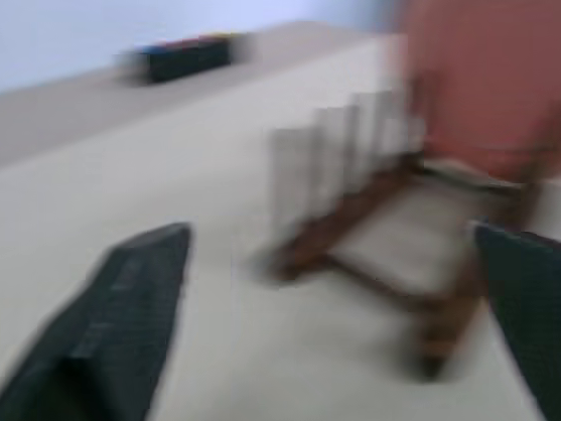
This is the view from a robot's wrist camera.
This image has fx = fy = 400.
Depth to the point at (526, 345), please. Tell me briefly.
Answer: The point at (526, 345) has a depth from the camera of 77 mm.
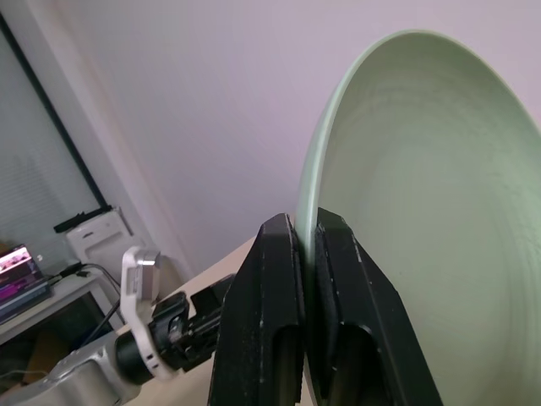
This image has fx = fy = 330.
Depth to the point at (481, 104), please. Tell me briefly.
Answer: The point at (481, 104) has a depth from the camera of 167 mm.
